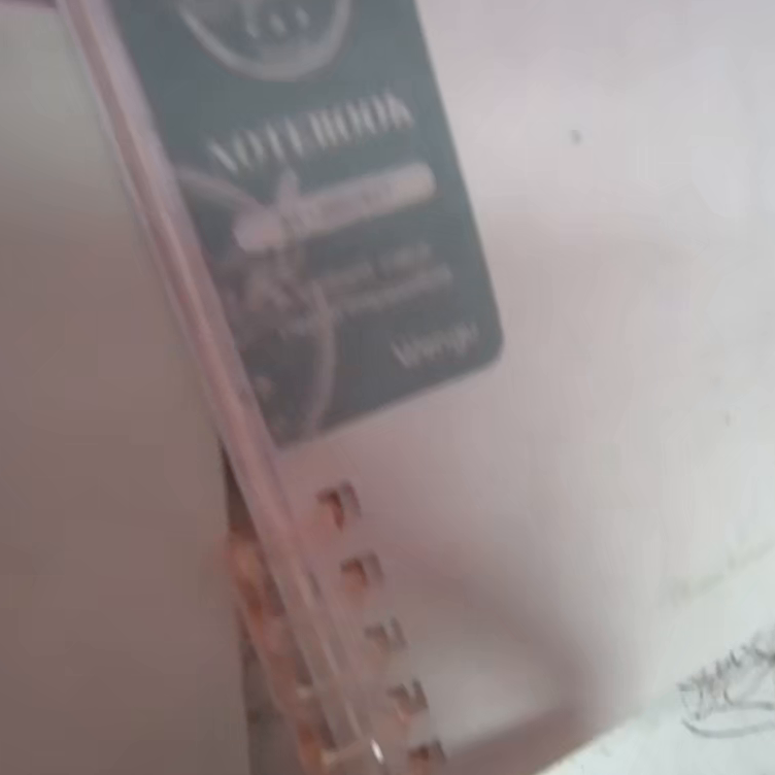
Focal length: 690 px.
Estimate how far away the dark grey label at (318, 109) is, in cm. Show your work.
Actual size ≈ 3.3 cm
Edges: (173, 165), (431, 67)
Size in the image = sqrt((431 - 173)^2 + (165 - 67)^2) = 276 px
Distance = focal length * actual size / size in the image = 690 * 3.3 / 276 = 8.2 cm
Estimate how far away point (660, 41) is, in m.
0.095
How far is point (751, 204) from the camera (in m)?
0.105
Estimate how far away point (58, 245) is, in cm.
8.0
